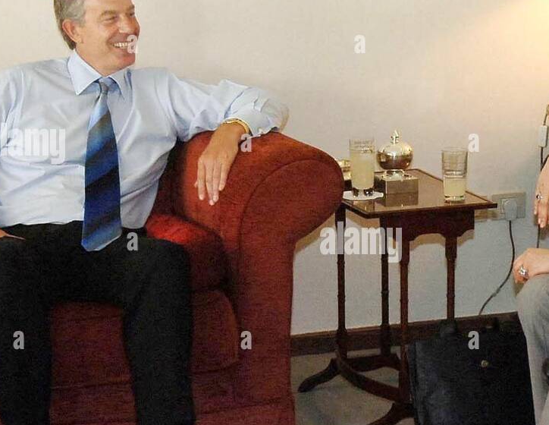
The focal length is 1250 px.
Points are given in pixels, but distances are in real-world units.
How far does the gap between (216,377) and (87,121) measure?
68 centimetres

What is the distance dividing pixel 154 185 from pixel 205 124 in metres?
0.20

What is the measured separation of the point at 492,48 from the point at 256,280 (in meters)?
1.27

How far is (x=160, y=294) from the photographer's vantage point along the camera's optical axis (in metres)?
2.62

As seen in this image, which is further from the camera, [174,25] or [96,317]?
[174,25]

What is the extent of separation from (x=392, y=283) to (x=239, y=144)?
98cm

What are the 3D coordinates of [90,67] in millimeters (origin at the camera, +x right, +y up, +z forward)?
(-431, 338, 2990)

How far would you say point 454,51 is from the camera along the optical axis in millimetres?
3648

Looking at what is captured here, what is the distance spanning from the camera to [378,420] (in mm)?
3086

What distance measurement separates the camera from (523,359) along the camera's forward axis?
2938 mm

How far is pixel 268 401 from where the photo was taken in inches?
114

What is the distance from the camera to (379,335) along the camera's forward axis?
12.1 ft

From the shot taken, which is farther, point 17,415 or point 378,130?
point 378,130

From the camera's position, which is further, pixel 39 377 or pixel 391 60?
pixel 391 60

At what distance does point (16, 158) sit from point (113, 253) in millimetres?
370

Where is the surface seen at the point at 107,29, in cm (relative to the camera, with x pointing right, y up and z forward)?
(-38, 42, 293)

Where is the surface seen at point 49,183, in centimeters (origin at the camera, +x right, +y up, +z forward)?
(-52, 7, 295)

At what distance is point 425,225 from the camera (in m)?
3.01

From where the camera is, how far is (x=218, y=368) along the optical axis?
278 cm

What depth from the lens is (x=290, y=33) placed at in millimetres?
3520

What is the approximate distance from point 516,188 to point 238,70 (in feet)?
3.05
